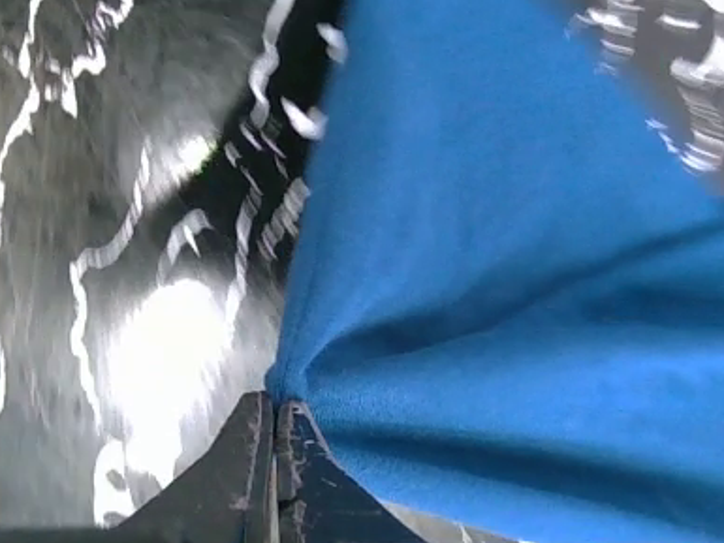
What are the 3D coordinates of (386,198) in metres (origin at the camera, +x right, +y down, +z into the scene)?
(0.007, -0.022, 0.224)

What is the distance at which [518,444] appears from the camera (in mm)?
258

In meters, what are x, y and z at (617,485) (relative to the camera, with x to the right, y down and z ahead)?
(0.095, 0.080, 0.277)

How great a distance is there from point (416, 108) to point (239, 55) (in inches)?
2.16

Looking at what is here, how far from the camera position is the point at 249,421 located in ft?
0.397

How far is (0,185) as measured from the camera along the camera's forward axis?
187 millimetres

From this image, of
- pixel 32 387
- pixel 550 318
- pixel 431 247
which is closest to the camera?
pixel 32 387

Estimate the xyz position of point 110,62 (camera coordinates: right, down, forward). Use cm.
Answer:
(-6.6, -5.5, 19.0)

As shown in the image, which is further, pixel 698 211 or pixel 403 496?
pixel 698 211

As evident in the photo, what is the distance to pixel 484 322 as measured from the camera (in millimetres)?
250

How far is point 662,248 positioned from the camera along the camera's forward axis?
0.269 m

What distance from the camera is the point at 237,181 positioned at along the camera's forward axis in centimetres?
21.1

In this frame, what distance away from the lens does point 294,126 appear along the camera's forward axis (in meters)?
0.213

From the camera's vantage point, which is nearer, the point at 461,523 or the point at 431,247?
the point at 431,247

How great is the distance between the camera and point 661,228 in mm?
268

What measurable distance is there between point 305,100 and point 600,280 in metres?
0.122

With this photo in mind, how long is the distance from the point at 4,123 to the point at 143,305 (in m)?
0.062

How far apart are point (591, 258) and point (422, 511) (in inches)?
4.13

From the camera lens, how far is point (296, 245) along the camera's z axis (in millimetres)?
222

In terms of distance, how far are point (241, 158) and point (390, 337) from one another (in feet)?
0.240

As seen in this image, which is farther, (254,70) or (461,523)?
(461,523)

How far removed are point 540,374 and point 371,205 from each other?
0.084 m

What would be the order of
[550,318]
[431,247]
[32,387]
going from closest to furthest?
[32,387], [431,247], [550,318]
